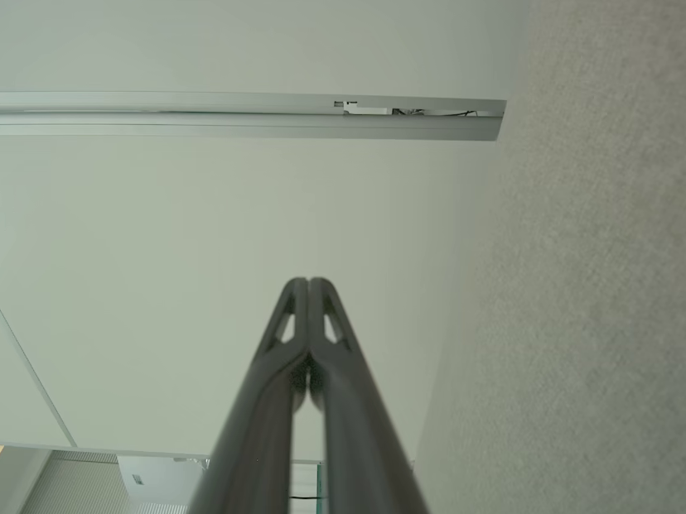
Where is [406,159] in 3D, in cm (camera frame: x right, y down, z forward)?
(10.3, -16.2, 68.3)

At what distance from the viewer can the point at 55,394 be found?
1.026 m

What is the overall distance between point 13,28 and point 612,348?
823 mm

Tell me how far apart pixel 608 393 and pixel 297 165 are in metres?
0.578

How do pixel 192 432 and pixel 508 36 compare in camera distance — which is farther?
pixel 192 432

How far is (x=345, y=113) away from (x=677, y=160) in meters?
0.531

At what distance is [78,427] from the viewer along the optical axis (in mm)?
1108

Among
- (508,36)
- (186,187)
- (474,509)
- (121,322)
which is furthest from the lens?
(121,322)

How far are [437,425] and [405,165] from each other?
1.340ft

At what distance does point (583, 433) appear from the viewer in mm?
217

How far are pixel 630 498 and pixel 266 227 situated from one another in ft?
2.152

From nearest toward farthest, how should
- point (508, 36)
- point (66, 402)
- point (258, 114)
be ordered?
point (508, 36), point (258, 114), point (66, 402)

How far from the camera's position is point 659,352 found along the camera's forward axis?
0.562ft

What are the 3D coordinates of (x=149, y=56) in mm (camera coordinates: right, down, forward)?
(-294, -305, 593)

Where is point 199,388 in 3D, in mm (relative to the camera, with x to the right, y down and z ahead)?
(-376, 343, 1015)

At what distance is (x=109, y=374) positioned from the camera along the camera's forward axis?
3.229 ft

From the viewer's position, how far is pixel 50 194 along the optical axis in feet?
2.325

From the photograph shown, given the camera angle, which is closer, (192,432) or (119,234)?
(119,234)

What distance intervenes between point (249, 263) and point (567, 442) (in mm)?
659

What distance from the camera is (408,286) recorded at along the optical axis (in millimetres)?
822

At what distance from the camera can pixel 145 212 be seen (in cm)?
73.6

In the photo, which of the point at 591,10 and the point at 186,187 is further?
the point at 186,187

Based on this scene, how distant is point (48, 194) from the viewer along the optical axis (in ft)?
2.324
